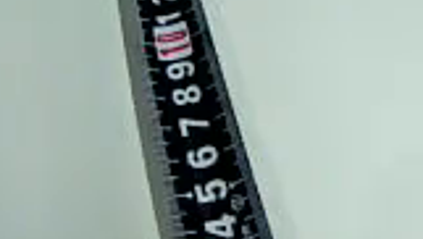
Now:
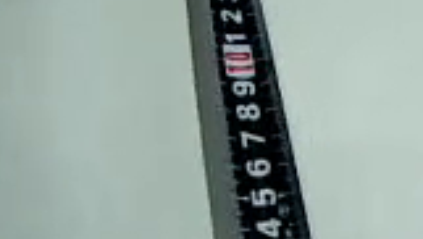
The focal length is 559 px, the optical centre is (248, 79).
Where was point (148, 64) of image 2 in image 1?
[80, 65]
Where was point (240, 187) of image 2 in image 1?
[180, 183]
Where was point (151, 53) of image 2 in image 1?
[82, 54]
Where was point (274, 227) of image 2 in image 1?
[227, 225]
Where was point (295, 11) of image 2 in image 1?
out of view
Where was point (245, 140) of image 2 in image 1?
[185, 128]
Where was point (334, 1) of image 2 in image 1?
out of view
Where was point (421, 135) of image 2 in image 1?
[404, 92]
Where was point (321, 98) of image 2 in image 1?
[277, 69]
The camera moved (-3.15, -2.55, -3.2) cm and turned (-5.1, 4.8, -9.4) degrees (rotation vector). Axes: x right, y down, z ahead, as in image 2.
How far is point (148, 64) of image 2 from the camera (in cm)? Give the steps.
Same point in image 1: (80, 65)
Lens distortion: too large to triangulate
Depth ~ 20.9 cm
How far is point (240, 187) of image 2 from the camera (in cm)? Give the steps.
Same point in image 1: (180, 183)
Lens distortion: small
Without the rotation = (180, 183) rotated by (5.1, -4.8, 9.4) degrees = (121, 117)
Shift in x = 121 - 240 = -119 px
Pixels from centre = 121 - 248 = -127 px
Depth = (focal length * move right - pixels from centre * move ahead) / shift = (559 * (-3.15) - (-127) * (-3.2)) / (-119) = (-1760.85 - 406.4) / (-119) = -2167.25 / (-119) = 18.2 cm
